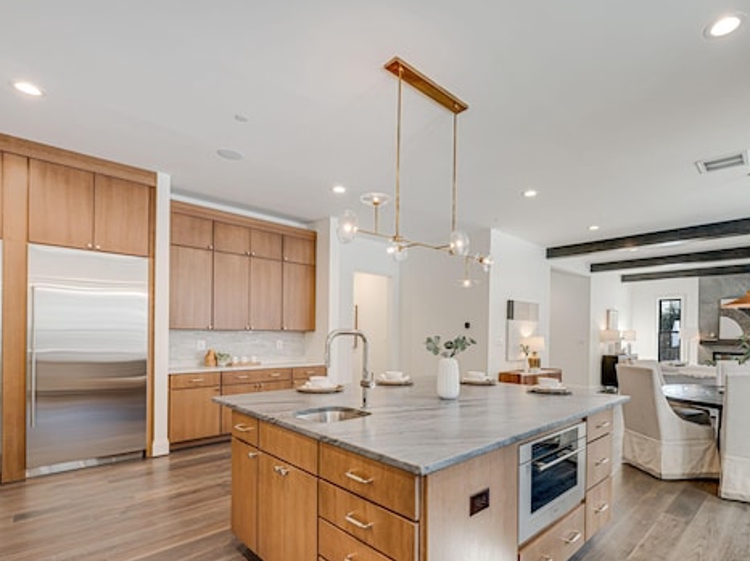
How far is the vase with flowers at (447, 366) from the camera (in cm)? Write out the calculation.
Endpoints: (450, 338), (450, 400)
True size ≈ 35.7 cm
Apparent size = 400 - 338 = 62 px
Focal length ≈ 420 px
Distance = focal length · true size / apparent size = 420 · 35.7 / 62 = 241.8 cm
